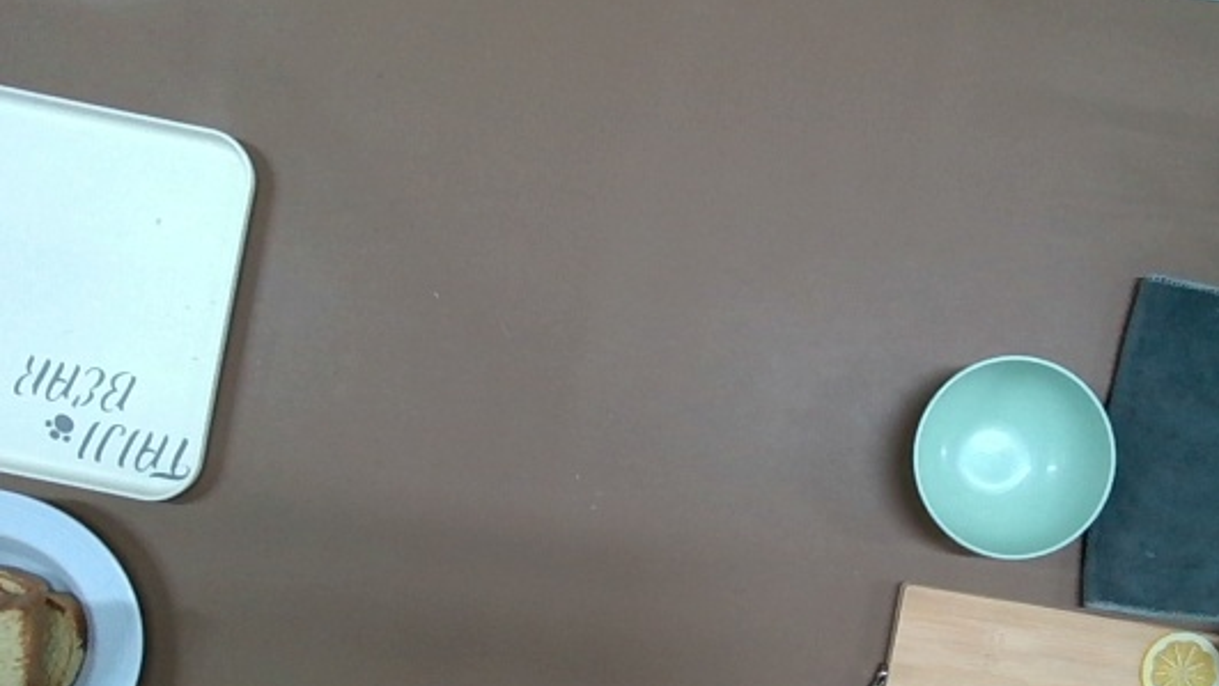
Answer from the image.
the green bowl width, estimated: 13 cm.
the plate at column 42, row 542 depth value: 61 cm.
